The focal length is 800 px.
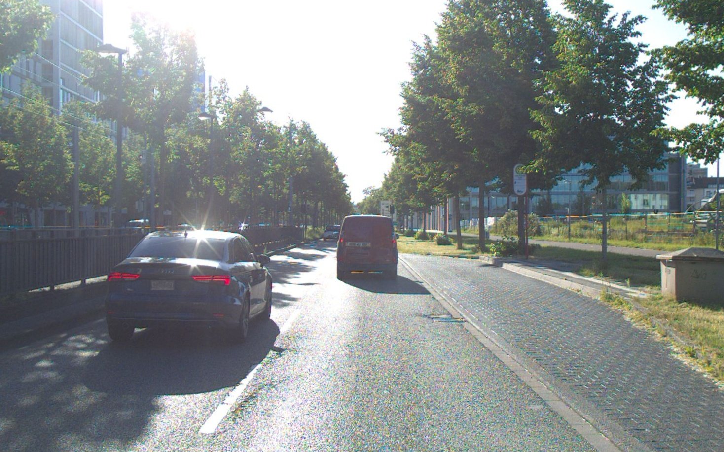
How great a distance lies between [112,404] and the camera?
6744 mm

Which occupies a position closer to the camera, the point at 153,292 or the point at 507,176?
the point at 153,292

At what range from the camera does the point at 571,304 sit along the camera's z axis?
1476 cm

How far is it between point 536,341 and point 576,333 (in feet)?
2.81

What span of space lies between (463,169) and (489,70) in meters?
10.2

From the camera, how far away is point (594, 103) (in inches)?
792

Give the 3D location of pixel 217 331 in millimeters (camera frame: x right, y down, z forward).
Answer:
(-1640, 1146, 9111)

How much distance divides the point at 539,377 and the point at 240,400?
125 inches

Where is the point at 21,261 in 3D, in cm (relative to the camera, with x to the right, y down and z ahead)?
(-487, 49, 1158)

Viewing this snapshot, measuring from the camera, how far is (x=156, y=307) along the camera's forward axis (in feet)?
29.4

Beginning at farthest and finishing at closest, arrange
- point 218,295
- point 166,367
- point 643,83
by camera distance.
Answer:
1. point 643,83
2. point 218,295
3. point 166,367

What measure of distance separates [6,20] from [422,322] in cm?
783

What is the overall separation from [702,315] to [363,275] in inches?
538

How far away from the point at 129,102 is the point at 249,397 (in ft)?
51.1

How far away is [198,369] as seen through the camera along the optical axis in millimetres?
8459

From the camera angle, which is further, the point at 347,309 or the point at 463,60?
the point at 463,60

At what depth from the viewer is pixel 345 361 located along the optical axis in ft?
29.9

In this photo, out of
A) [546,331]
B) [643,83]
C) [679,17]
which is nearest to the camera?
[546,331]

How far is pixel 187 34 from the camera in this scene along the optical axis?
21.9 meters

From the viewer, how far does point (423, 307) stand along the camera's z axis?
50.5ft

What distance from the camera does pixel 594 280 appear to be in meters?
18.3

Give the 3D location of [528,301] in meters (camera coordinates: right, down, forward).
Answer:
(3.28, 1.42, 15.57)

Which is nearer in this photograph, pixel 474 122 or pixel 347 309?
pixel 347 309
